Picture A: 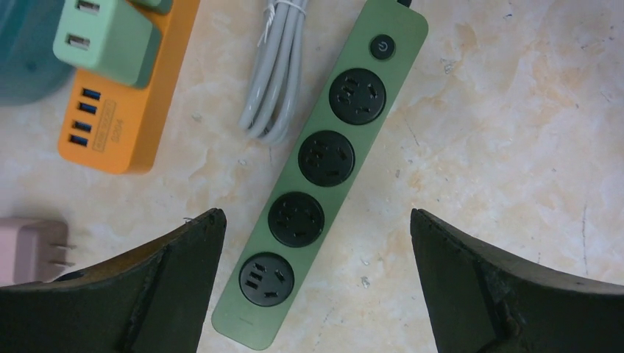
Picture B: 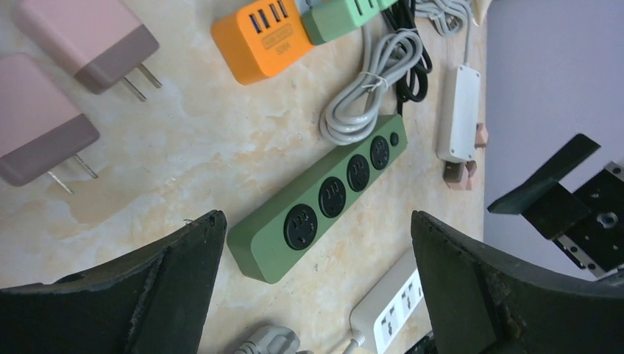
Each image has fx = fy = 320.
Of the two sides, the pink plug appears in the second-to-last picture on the left.
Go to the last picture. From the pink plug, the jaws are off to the right as seen in the photo.
